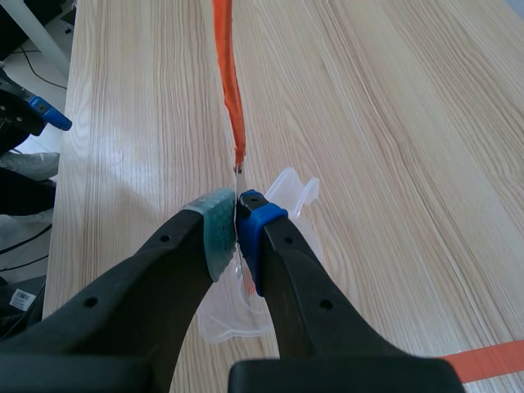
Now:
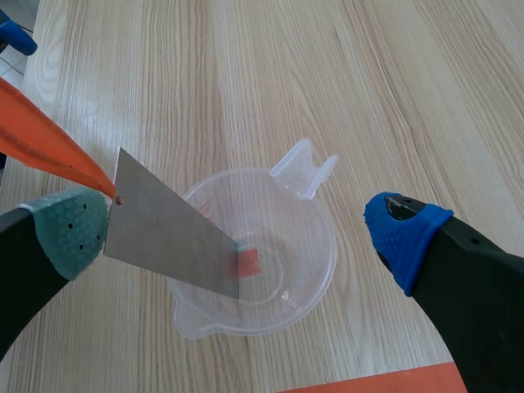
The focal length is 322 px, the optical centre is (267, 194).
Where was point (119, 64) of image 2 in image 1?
[137, 116]
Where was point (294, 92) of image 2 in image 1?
[288, 122]
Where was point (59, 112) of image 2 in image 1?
[91, 165]
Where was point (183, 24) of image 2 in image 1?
[188, 74]
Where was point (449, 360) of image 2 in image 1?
[445, 354]
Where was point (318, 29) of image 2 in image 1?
[307, 61]
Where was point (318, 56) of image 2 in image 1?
[308, 87]
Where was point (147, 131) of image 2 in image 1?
[165, 172]
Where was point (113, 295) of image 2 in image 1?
hidden
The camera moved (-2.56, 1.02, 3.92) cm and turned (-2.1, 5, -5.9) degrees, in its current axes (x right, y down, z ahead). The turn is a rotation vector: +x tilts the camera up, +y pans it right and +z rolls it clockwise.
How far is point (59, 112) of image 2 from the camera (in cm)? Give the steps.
Same point in image 1: (91, 165)
Lens distortion: small
Corrected for the turn = (91, 165) rotated by (2.1, -5, 5.9) degrees = (56, 131)
Shift in y = 131 - 112 = 19 px
Pixels from centre = 131 - 194 = -63 px
Depth = (focal length * move down - pixels from centre * move ahead) / shift = (322 * 1.02 - (-63) * 3.92) / 19 = (328.44 - (-246.96)) / 19 = 575.4 / 19 = 30.3 cm
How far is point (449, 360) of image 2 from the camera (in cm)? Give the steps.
Same point in image 1: (445, 354)
Lens distortion: small
Corrected for the turn = (445, 354) rotated by (2.1, -5, 5.9) degrees = (392, 348)
Shift in x = 392 - 449 = -57 px
Pixels from centre = 392 - 267 = 125 px
Depth = (focal length * move right - pixels from centre * move ahead) / shift = (322 * (-2.56) - 125 * 3.92) / (-57) = (-824.32 - 490) / (-57) = -1314.32 / (-57) = 23.1 cm
